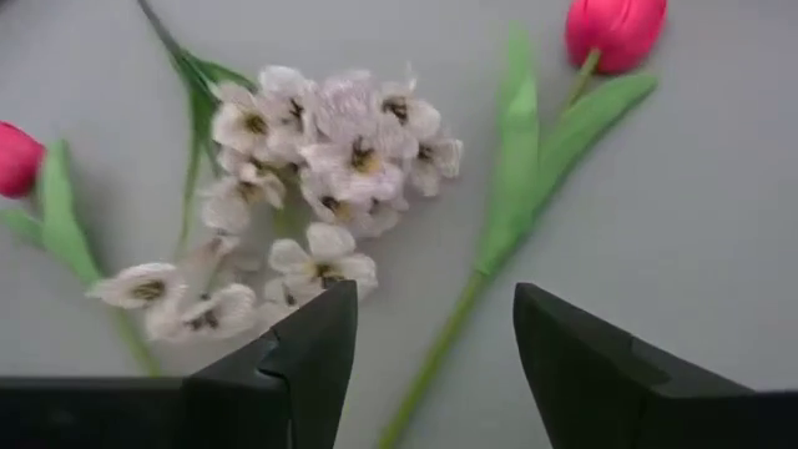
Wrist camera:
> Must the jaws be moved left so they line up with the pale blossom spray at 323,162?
Yes
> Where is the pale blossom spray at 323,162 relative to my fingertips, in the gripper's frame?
0.036 m to the left; 0.029 m up; 0.034 m forward
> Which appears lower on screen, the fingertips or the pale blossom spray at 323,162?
The fingertips
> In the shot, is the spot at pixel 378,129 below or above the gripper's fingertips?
Above
